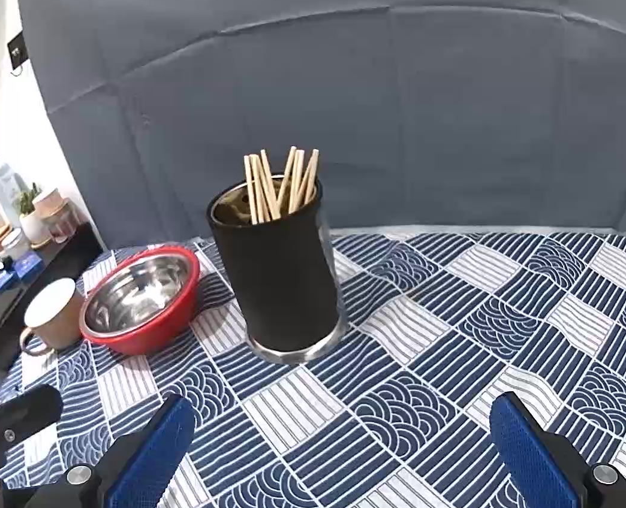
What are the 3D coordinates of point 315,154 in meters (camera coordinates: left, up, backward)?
(-0.002, 0.089, -0.323)

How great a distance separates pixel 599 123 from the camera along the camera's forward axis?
0.351 meters

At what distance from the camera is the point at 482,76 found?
1.210ft

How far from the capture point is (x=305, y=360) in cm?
36.6

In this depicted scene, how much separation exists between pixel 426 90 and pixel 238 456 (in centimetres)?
44.0

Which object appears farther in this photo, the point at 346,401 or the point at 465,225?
the point at 465,225

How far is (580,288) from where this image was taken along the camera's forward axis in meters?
0.371

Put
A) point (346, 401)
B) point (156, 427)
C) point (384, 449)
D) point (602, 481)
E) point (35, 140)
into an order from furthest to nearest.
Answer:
point (35, 140) > point (346, 401) > point (384, 449) > point (156, 427) > point (602, 481)

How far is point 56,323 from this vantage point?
410 millimetres

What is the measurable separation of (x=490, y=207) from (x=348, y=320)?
26.0 cm

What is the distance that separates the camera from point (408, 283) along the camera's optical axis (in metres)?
0.434

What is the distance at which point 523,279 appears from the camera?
15.87 inches

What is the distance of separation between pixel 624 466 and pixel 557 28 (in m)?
0.466

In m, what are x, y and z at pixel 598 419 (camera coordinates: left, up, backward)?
(-0.260, -0.143, -0.236)

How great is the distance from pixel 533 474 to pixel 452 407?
24.2 cm

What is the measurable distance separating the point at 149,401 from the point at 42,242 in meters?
0.480

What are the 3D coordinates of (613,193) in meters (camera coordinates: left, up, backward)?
(-0.428, 0.103, -0.399)

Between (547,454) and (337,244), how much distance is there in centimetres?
46.1

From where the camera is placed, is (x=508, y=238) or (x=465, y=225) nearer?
(x=508, y=238)

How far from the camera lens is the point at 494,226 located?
1.600 ft

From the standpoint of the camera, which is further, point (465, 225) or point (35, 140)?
point (35, 140)

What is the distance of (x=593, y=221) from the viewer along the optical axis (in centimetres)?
43.5

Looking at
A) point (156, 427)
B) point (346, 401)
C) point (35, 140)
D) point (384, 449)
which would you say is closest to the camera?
point (156, 427)
